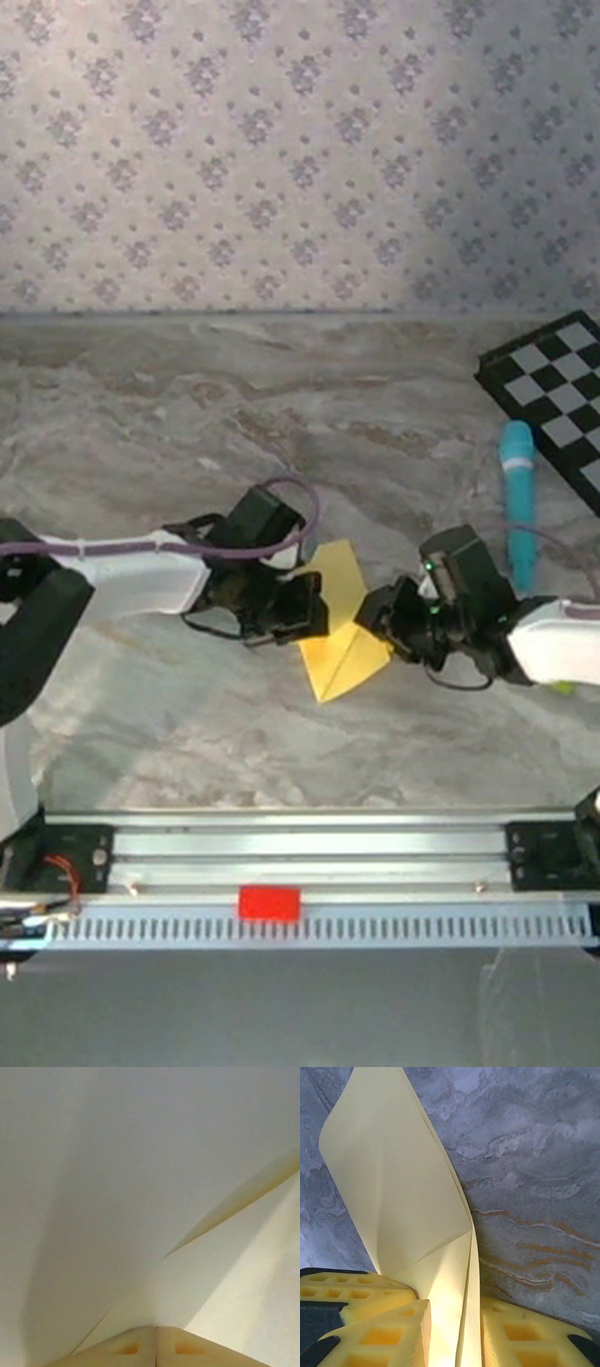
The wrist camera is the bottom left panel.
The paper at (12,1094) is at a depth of 5.8 centimetres.
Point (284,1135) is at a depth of 9.7 centimetres.
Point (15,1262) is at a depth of 6.8 centimetres.
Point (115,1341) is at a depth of 8.4 centimetres.
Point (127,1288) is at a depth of 8.5 centimetres.
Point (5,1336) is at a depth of 7.2 centimetres.
